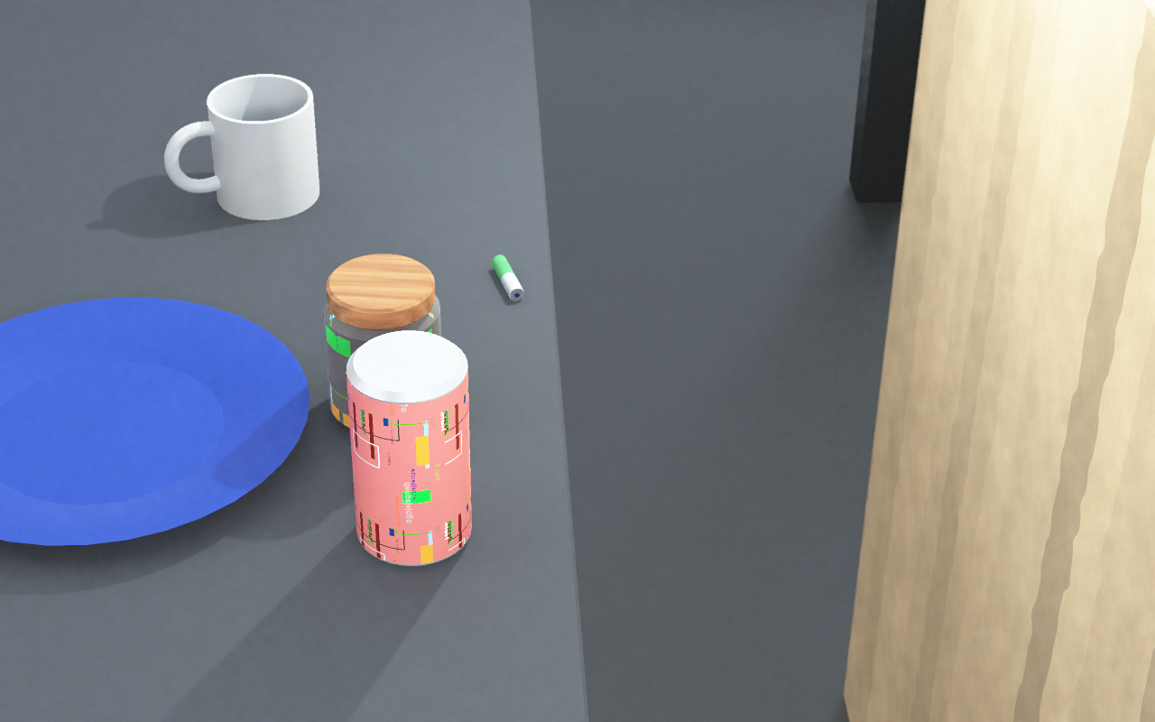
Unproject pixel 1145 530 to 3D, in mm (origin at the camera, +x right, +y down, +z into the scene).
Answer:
(351, 104, 1258)

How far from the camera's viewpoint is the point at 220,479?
3.925 feet

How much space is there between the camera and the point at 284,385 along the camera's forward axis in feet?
4.160

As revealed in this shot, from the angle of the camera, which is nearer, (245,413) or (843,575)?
(245,413)

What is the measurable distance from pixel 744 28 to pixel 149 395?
2586 millimetres

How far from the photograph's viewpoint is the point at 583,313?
116.13 inches

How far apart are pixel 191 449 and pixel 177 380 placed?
2.93 inches

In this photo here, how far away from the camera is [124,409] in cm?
126.5

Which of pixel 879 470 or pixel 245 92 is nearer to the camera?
pixel 245 92

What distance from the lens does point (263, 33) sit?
1.703 meters

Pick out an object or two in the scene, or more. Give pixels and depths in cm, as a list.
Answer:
- mug [255,152]: 142.7 cm
- can [410,447]: 109.9 cm

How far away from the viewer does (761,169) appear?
129.85 inches

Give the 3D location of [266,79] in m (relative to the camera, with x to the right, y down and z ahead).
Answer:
(-0.225, -0.203, 1.474)

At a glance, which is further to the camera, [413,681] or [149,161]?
[149,161]

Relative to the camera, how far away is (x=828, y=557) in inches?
99.00

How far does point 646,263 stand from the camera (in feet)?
10.049

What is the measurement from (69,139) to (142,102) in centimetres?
7.5

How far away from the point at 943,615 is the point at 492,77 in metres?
0.625
